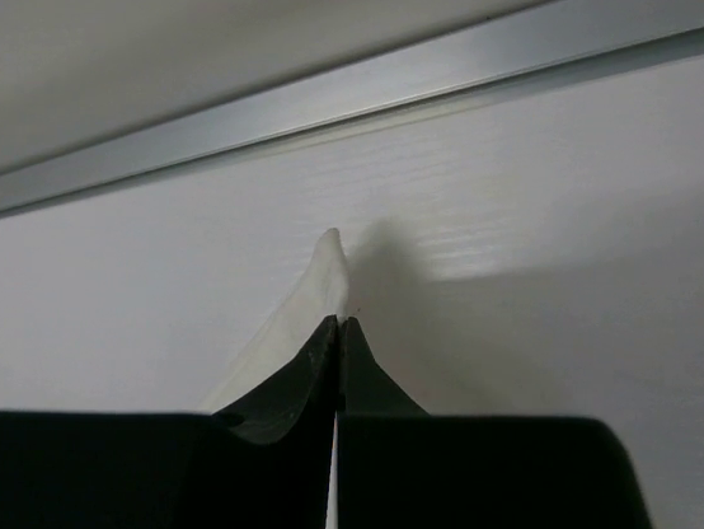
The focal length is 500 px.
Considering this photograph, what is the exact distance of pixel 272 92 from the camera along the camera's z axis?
19.3cm

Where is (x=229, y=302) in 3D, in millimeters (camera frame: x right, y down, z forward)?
(-50, 15, 205)

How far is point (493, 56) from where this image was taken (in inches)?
6.22

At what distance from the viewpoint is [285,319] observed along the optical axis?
19.2 cm

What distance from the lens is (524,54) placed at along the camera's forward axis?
15.4 cm

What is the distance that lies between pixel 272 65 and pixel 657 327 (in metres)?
0.16

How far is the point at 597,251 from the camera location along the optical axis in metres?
0.14

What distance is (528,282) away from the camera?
0.15 m

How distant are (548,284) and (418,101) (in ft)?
0.24

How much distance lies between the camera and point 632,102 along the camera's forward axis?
13.9 cm

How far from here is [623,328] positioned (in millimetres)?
142

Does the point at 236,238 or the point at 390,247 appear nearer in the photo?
the point at 390,247

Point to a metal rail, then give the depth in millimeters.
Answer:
(324, 96), 184 millimeters

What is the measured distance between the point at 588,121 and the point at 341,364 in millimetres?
103

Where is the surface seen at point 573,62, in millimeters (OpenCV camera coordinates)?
(67, -60, 147)

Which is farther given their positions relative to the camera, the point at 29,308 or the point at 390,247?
the point at 29,308

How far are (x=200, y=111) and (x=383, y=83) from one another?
0.09m

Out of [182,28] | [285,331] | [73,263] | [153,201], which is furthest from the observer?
[73,263]
